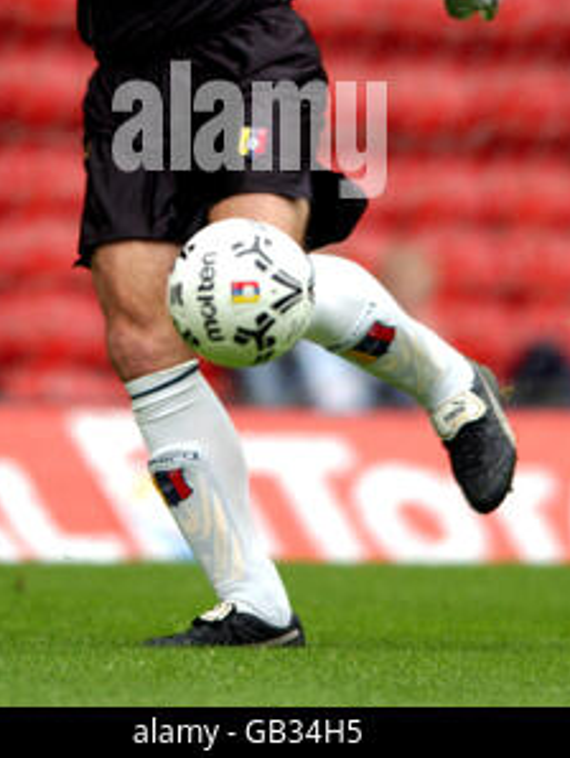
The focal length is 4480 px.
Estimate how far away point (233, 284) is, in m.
7.95
